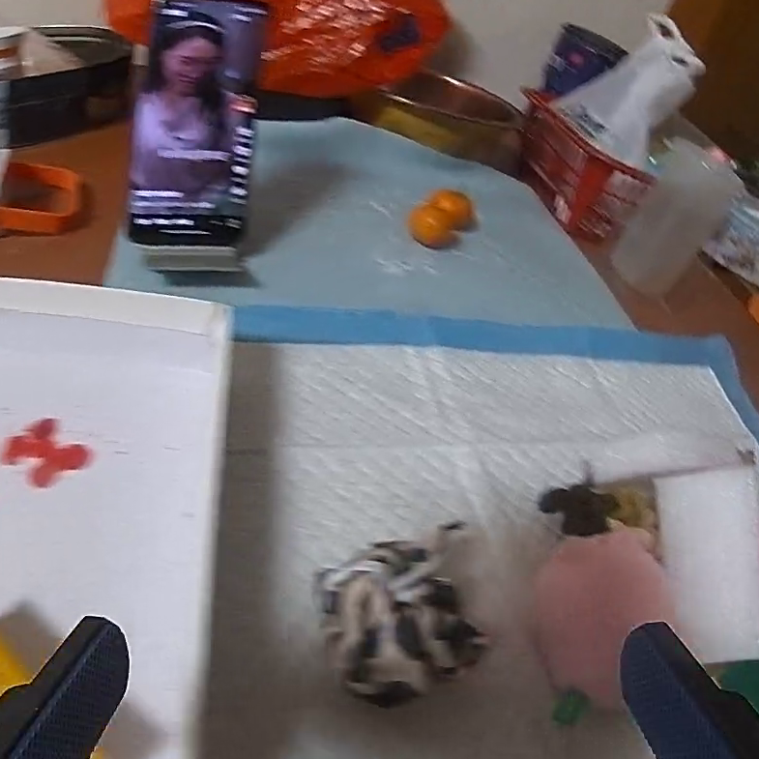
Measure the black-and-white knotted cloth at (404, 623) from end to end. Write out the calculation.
True span ≈ 5.6 cm
Edge pixels: (382, 541), (424, 694)
Span in the image = √((424 - 382)² + (694 - 541)²) = 159 px
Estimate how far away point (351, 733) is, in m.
0.197
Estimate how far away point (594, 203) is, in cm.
50.5
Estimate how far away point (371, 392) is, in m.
0.311
